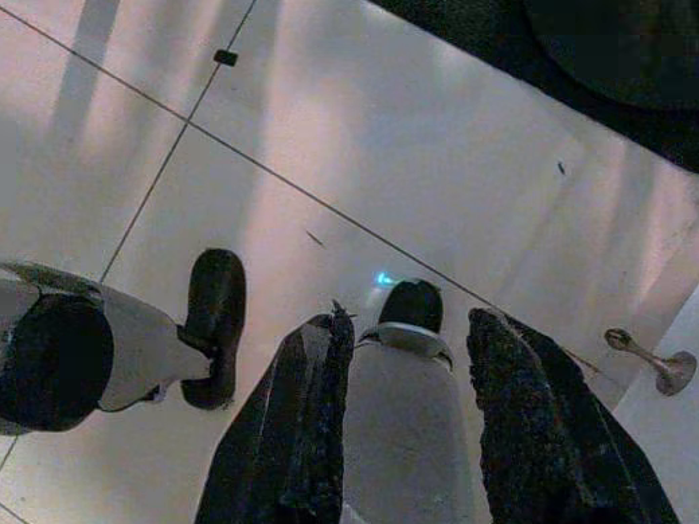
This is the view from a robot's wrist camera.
what is distance of the surface at (x=42, y=88) to the camera
Measure in cm. Number only. Answer: 73.1
Distance of the surface at (x=691, y=345) from camera < 40 cm? True or false? Answer: false
Taking depth into account, what's the distance between the surface at (x=504, y=462) and the surface at (x=480, y=192)? Measure in cm. Number only. Answer: 57.7
Depth to the surface at (x=480, y=192), please. Measure in cm. Number only. Answer: 63.7
Measure the surface at (x=691, y=345) to the surface at (x=495, y=489), straight line. Measure in cm. Number only. Answer: 48.0
